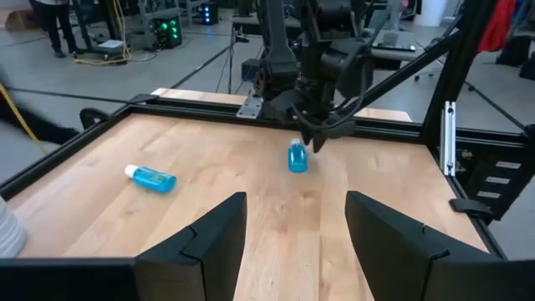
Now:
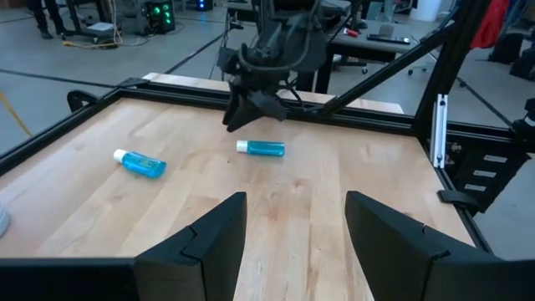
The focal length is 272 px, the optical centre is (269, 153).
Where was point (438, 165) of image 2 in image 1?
[449, 173]
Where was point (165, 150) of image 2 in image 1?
[174, 164]
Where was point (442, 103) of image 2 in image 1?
[450, 110]
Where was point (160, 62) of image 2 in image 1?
[167, 76]
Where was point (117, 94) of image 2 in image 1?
[127, 110]
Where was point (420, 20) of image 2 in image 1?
[425, 26]
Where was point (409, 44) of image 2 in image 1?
[414, 52]
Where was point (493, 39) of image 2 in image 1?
[501, 42]
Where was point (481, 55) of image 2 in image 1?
[488, 58]
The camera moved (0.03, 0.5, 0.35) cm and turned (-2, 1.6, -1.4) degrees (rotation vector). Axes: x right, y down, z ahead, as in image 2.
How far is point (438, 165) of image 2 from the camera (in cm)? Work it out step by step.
Match in image 1: (449, 173)
Lens distortion: small
Corrected for the turn = (449, 173) rotated by (2, -1.6, 1.4) degrees = (437, 167)
Disparity in y = 167 − 165 = 2 px, too small to triangulate
Depth by eye ≈ 52.5 cm
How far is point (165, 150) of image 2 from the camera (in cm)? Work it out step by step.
Match in image 1: (174, 164)
Lens distortion: small
Corrected for the turn = (174, 164) rotated by (2, -1.6, 1.4) degrees = (165, 152)
Disparity in y = 152 − 150 = 2 px, too small to triangulate
Depth by eye ≈ 50.9 cm
